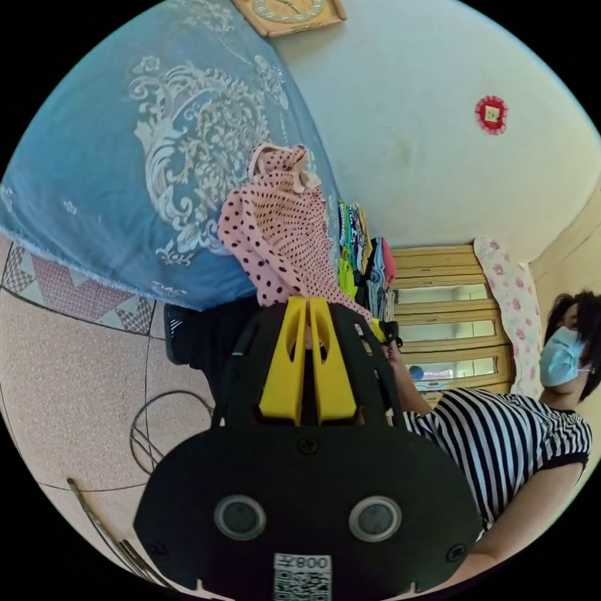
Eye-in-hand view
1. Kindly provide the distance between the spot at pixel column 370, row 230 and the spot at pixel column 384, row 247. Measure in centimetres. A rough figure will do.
about 31 centimetres
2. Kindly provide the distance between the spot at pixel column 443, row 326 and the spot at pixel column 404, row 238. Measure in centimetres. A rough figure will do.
about 96 centimetres
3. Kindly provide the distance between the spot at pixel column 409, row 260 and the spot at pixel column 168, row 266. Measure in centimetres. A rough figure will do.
about 204 centimetres
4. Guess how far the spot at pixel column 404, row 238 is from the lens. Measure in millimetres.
about 1691 millimetres
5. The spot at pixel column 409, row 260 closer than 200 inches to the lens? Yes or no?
yes
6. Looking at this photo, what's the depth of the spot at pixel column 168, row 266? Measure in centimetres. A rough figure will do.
about 24 centimetres
